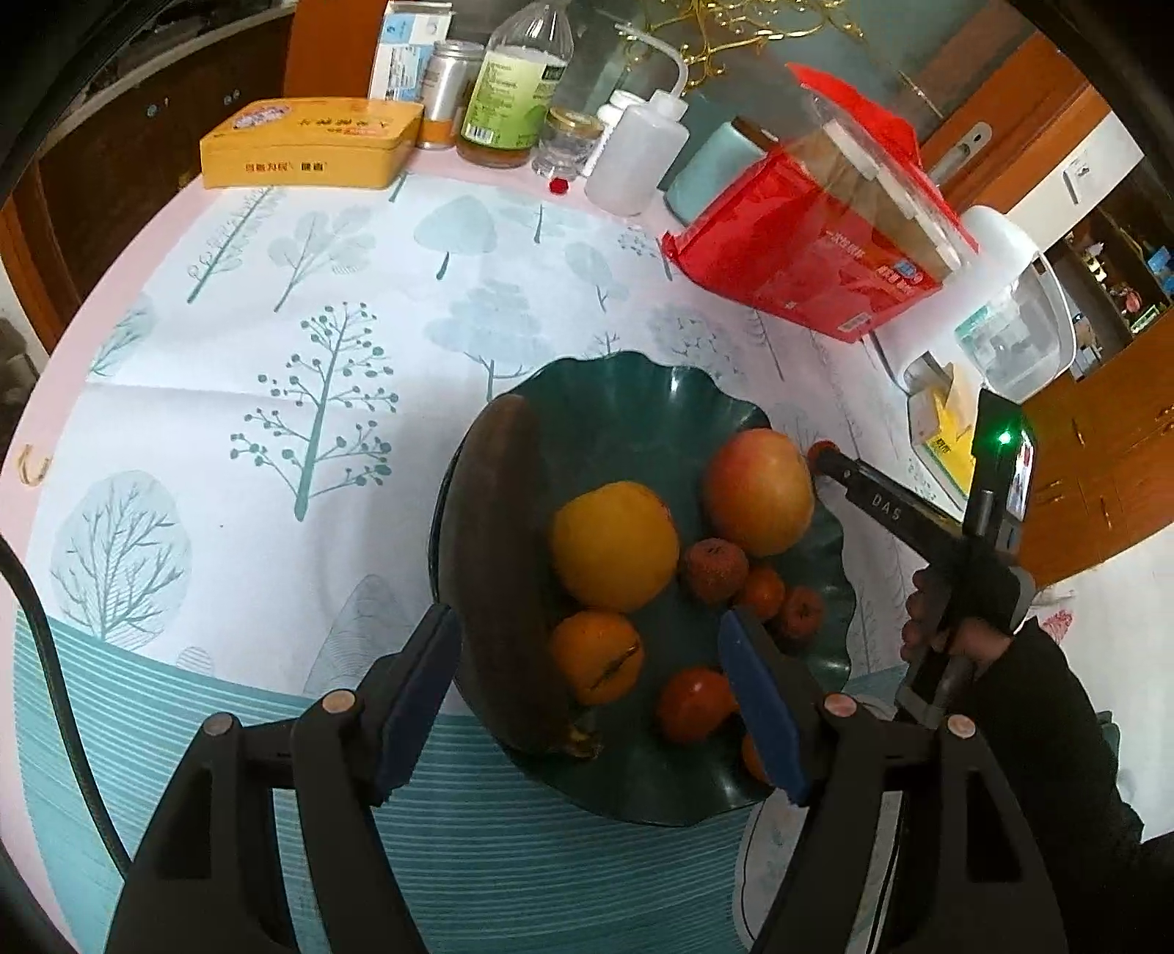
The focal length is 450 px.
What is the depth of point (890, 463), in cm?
37.9
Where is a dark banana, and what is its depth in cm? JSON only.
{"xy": [506, 566], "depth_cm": 14.5}
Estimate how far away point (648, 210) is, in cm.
38.7
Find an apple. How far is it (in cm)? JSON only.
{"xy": [759, 489], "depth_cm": 20.0}
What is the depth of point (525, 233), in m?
0.30
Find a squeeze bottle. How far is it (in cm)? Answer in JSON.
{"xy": [639, 147], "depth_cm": 29.7}
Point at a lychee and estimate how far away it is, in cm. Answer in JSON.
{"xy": [715, 570], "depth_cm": 20.0}
